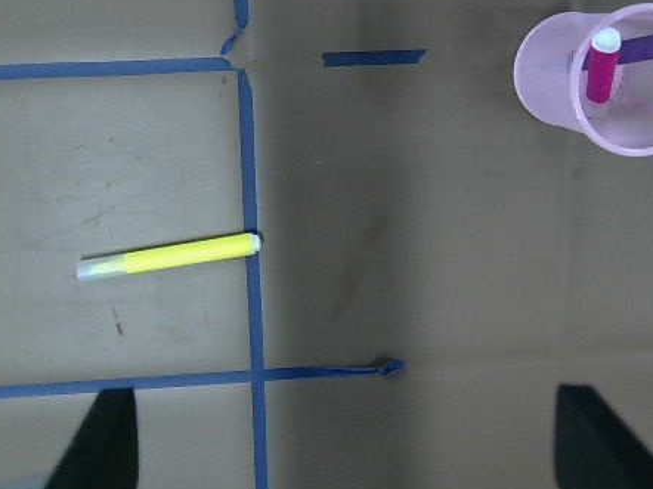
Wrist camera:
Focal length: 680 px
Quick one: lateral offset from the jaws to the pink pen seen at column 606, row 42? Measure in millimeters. Just about 160 millimeters to the right.
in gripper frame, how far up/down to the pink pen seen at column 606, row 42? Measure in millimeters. Move 93 millimeters up.
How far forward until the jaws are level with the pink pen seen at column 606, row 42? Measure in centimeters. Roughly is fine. 23 centimeters or so.
